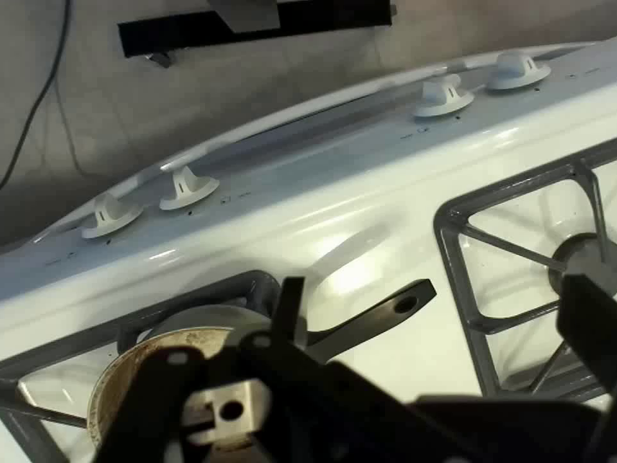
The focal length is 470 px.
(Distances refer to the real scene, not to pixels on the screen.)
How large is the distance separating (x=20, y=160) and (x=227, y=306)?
3.846ft

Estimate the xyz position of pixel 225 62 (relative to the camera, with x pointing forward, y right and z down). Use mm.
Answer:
(1221, -209, -429)

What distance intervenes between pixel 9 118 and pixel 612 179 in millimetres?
1361

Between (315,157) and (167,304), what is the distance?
0.597ft

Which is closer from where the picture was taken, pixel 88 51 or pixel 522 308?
pixel 522 308

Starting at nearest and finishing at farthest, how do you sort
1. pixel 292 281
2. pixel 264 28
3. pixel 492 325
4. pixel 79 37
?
pixel 292 281 → pixel 492 325 → pixel 264 28 → pixel 79 37

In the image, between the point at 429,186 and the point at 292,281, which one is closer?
the point at 292,281

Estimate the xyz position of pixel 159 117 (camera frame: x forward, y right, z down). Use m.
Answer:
(1.263, -0.383, -0.296)

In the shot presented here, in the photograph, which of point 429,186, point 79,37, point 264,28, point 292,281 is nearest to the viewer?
point 292,281

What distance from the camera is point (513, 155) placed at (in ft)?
1.240

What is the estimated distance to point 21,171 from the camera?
4.269 ft

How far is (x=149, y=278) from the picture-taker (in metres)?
0.395

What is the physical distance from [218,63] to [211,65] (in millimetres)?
19

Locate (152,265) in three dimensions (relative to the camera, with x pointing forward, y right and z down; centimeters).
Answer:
(39.1, -12.5, 2.8)

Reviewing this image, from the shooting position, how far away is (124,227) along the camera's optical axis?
0.438 meters

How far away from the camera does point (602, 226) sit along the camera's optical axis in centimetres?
37.9

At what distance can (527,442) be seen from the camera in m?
0.081

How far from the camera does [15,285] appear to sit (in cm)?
40.9

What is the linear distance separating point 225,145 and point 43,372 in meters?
0.269

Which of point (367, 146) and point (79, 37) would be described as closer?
point (367, 146)

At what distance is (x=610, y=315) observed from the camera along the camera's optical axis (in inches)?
4.86

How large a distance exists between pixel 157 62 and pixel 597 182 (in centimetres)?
107.5

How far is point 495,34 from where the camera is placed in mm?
1206
